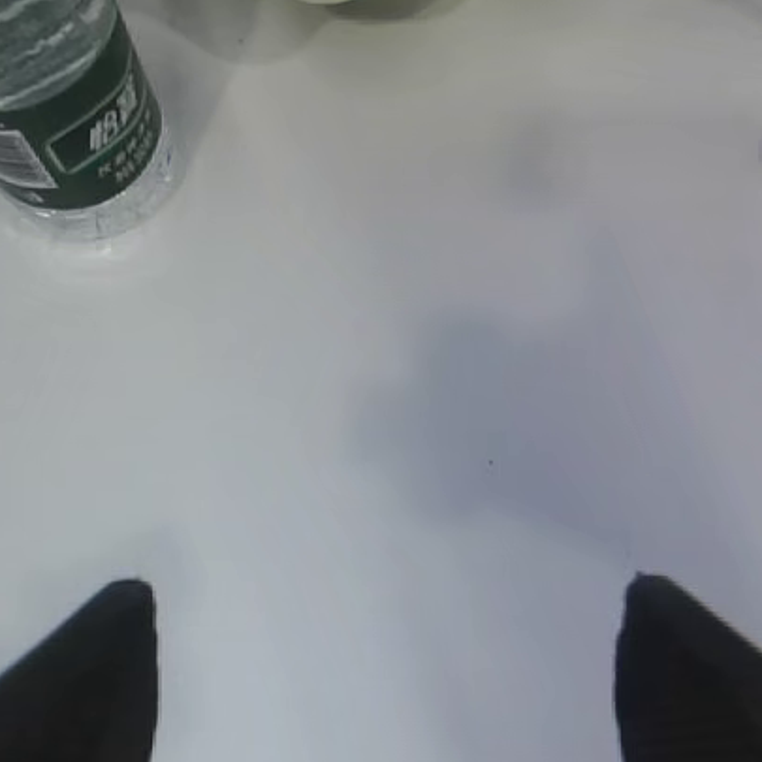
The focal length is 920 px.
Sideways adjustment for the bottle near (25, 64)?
Looks like 8.8 cm left.

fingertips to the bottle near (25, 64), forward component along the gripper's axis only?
Approx. 14.4 cm.

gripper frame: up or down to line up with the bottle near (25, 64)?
The gripper should go up.

